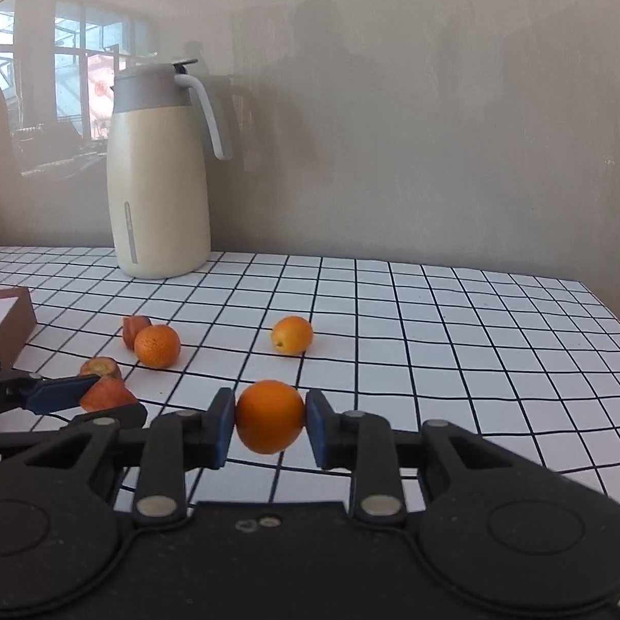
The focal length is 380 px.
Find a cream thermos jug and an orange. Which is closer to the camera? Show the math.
Cream thermos jug: at (156, 169), depth: about 41.2 cm
Orange: at (269, 413), depth: about 12.9 cm
Comparison: 12.9 < 41.2
Closer to the camera: orange
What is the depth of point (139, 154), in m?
0.403
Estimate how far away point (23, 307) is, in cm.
34.3
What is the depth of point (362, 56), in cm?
41.9
